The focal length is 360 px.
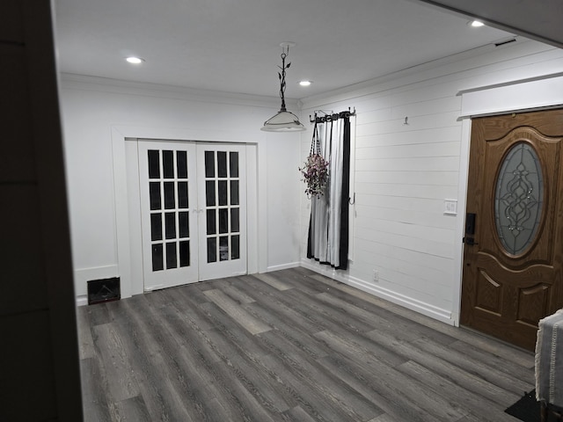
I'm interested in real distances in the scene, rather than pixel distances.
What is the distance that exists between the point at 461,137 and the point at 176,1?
2812 millimetres

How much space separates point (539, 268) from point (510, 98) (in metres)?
1.49

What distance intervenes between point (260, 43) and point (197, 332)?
2.83 metres

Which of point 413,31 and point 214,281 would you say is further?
point 214,281

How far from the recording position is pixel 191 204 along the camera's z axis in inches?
199

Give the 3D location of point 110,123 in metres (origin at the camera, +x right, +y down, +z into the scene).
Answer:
(-2.11, -1.08, 4.40)

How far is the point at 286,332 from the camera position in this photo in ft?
12.0

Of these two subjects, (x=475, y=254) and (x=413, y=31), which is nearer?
(x=413, y=31)

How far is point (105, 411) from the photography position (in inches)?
97.3

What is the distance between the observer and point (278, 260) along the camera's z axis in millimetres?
5875

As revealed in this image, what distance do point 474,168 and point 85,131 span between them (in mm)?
4316

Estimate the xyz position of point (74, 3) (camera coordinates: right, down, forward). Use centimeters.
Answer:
(-135, -136, 233)

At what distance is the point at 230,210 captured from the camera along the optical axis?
5430 mm

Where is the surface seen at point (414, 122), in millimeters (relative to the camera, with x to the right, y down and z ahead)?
(1480, -982, 3971)

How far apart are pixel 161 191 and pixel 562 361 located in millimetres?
4423

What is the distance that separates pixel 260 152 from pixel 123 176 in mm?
1996

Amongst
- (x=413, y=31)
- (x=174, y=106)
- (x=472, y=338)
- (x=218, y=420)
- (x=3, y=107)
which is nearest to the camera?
(x=3, y=107)

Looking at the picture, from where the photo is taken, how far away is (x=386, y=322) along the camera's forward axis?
3.86m

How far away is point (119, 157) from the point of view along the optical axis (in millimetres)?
4473

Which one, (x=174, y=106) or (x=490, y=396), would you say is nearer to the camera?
(x=490, y=396)

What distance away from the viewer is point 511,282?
3250 mm

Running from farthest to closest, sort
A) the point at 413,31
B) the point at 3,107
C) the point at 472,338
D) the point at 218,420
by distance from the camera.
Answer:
the point at 472,338 → the point at 413,31 → the point at 218,420 → the point at 3,107

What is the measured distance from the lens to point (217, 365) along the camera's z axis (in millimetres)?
3041
